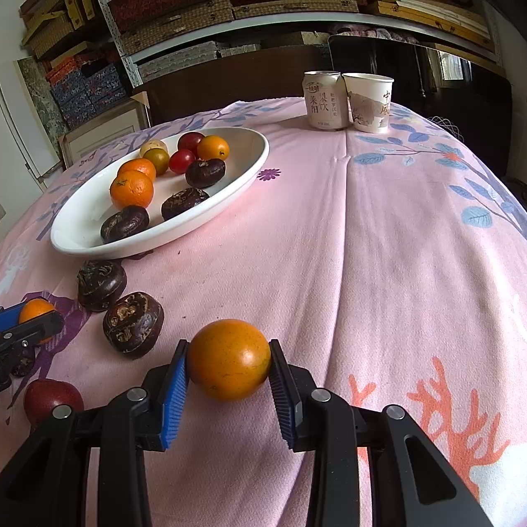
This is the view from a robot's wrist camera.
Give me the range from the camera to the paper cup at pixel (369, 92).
8.8 inches.
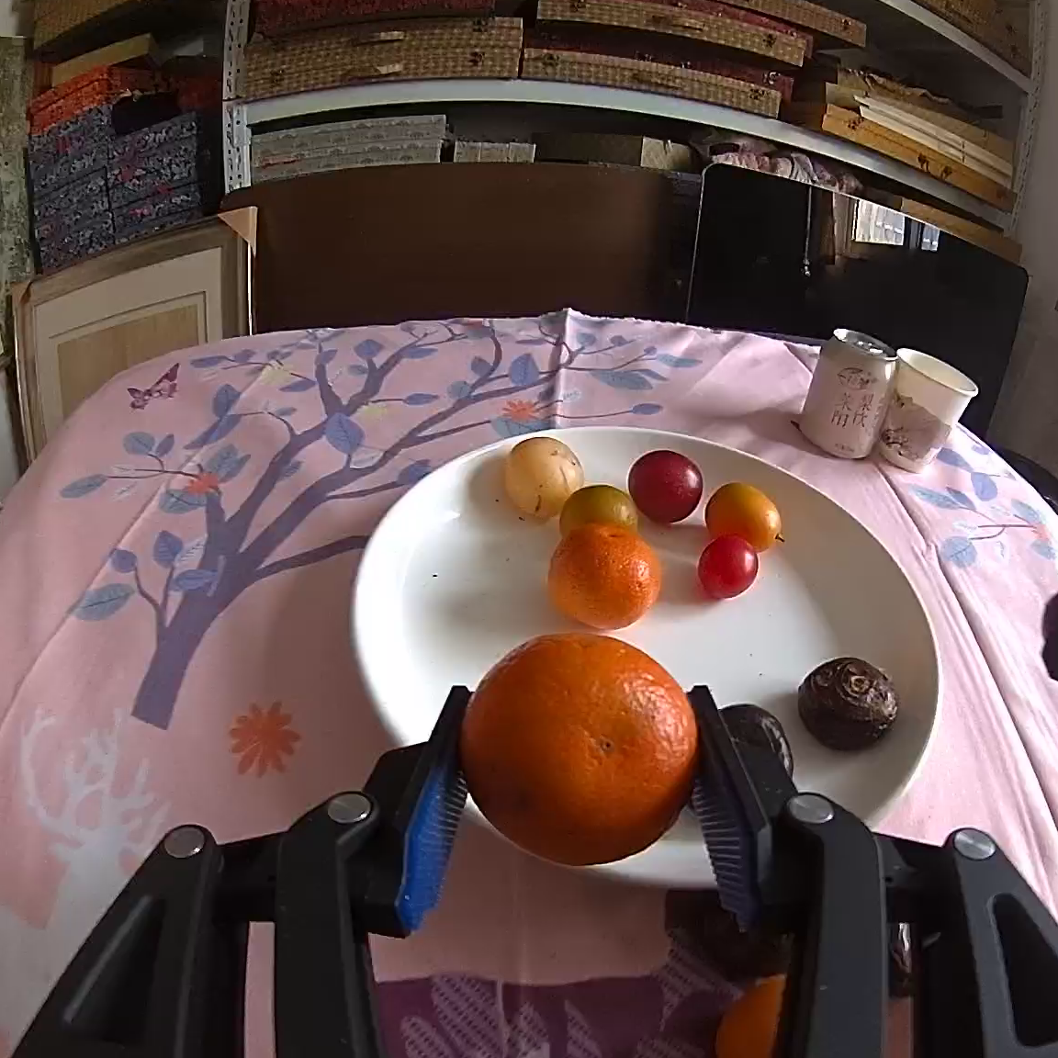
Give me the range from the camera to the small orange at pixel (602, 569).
8.8 inches.
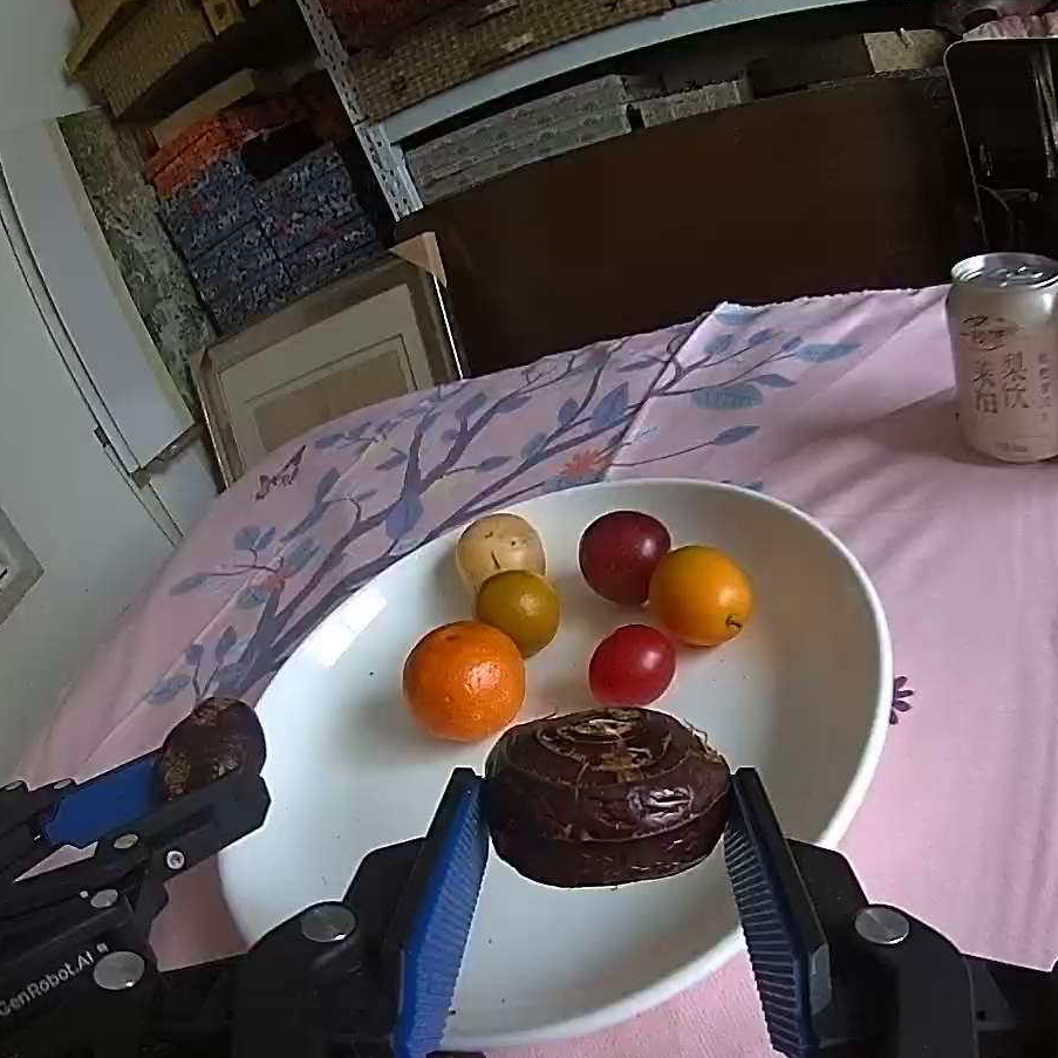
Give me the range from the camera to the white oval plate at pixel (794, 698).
9.4 inches.
